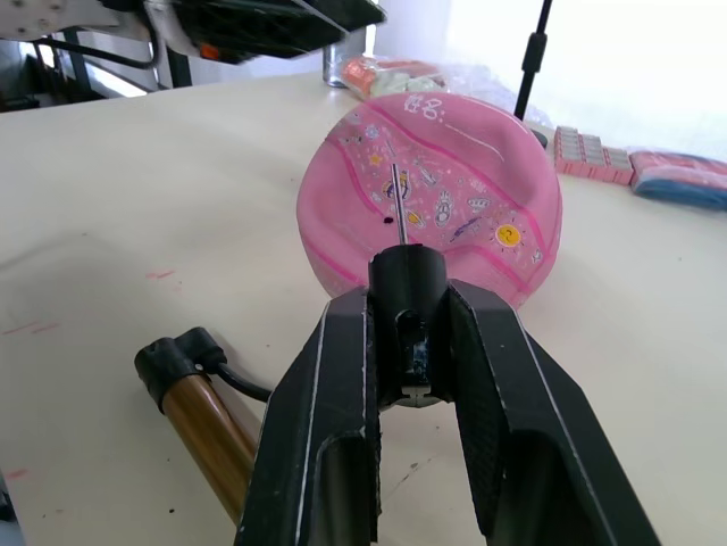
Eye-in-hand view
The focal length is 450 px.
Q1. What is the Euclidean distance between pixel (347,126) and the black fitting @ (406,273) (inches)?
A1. 9.3 inches

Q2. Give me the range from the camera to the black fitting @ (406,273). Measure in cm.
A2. 9.1 centimeters

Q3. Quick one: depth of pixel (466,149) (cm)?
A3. 28.1 centimeters

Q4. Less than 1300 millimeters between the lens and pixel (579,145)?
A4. yes

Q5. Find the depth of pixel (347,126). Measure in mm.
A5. 304 millimeters

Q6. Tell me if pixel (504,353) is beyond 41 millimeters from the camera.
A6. yes

